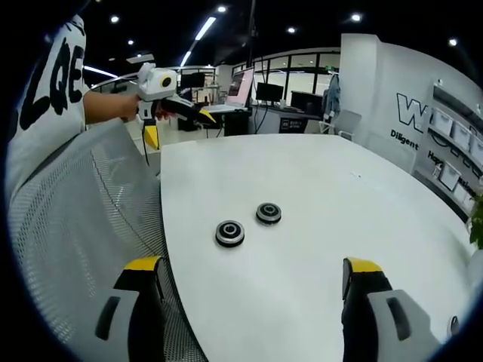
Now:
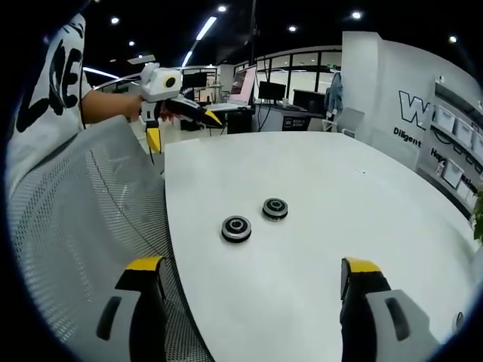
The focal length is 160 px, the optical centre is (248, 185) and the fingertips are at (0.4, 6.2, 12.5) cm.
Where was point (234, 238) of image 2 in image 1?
[228, 243]
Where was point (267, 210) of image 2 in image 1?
[261, 215]
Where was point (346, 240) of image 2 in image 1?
[342, 244]
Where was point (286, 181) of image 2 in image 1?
[280, 185]
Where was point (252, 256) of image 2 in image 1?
[246, 260]
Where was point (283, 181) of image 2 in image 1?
[277, 183]
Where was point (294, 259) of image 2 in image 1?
[288, 264]
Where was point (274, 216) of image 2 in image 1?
[267, 221]
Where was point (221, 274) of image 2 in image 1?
[215, 277]
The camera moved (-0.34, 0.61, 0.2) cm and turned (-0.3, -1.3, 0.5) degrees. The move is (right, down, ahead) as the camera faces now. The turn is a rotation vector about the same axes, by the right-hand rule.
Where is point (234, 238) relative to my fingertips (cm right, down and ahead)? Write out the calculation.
In image 1: (228, 243)
Lens distortion: small
Without the rotation = (228, 243) rotated by (0.3, 1.3, -0.5) degrees = (232, 242)
Parallax in y = 242 - 238 = 4 px, too small to triangulate
Estimated depth ≈ 20.8 cm
Right of the camera ≈ -1.9 cm
Down from the camera ≈ 7.2 cm
From the fingertips = (right, down, depth) - fingertips = (-1.9, 7.2, 20.8) - (0.4, 6.2, 12.5) = (-2.3, 1.0, 8.3) cm
Between the fingers? no
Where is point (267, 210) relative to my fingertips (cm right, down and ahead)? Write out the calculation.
In image 1: (261, 215)
Lens distortion: small
Without the rotation = (261, 215) rotated by (0.3, 1.3, -0.5) degrees = (265, 214)
Parallax in y = 214 - 210 = 4 px, too small to triangulate
Estimated depth ≈ 25.6 cm
Right of the camera = (x - centre x) × depth / focal length = (267 - 248) × 25.6 / 160 = 3.0 cm
Down from the camera = (y - centre y) × depth / focal length = (210 - 185) × 25.6 / 160 = 4.0 cm
From the fingertips = (right, down, depth) - fingertips = (3.0, 4.0, 25.6) - (0.4, 6.2, 12.5) = (2.6, -2.2, 13.1) cm
Between the fingers? no
